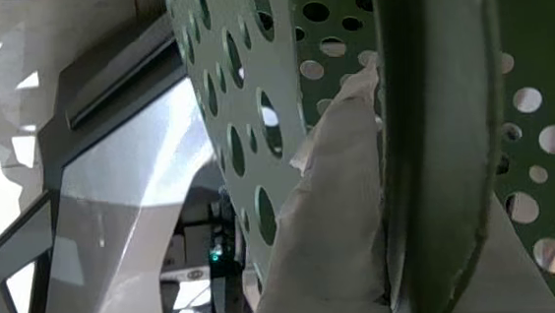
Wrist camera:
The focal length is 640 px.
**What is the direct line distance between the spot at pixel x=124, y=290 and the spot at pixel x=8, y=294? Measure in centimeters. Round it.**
roughly 10 centimeters

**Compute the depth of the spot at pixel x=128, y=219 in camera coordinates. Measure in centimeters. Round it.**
roughly 47 centimeters

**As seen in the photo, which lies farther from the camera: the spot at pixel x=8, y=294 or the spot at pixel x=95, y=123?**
the spot at pixel x=8, y=294

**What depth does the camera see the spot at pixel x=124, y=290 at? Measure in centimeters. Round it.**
roughly 52 centimeters

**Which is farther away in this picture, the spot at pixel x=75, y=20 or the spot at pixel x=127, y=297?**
the spot at pixel x=75, y=20

